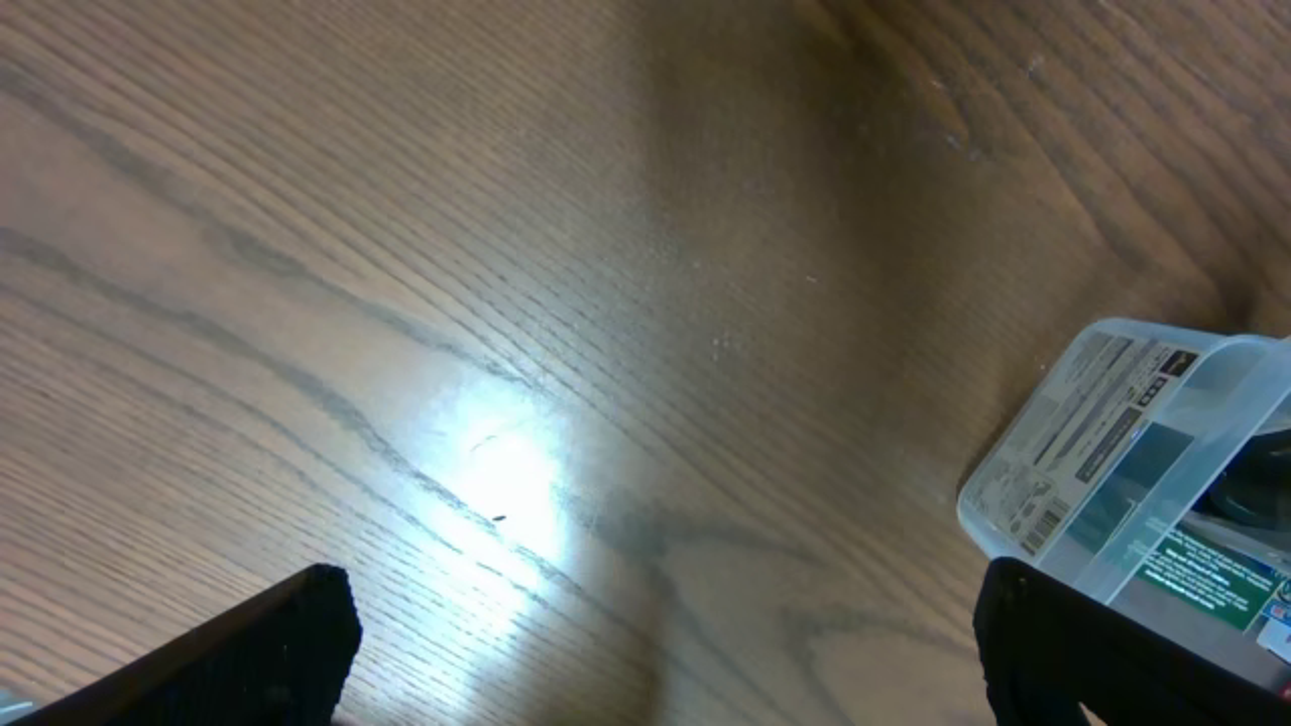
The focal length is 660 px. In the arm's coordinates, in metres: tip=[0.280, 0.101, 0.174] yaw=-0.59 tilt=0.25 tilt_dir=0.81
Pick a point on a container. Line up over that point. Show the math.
Container: at (1158, 394)
Spot straight below the gripper: (629, 353)
Gap right in the image ≈ 0.180 m
Gap up in the image ≈ -0.001 m
Image right, in the arm's axes = (cos(yaw), sin(yaw)) = (cos(-0.59), sin(-0.59)) = (0.831, -0.556)
Image up, in the arm's axes = (-sin(yaw), cos(yaw)) = (0.556, 0.831)
Move = gap right · image right + gap up · image up = 0.180 · (0.831, -0.556) + (-0.001) · (0.556, 0.831) = (0.149, -0.101) m
Goal = tip + move = (0.280, 0.101) + (0.149, -0.101) = (0.429, 0.000) m
Length of the move = √(0.149² + (-0.101)²) = 0.180 m
Already lined up (within 0.02 m)? 0.180 ≥ 0.02, so no
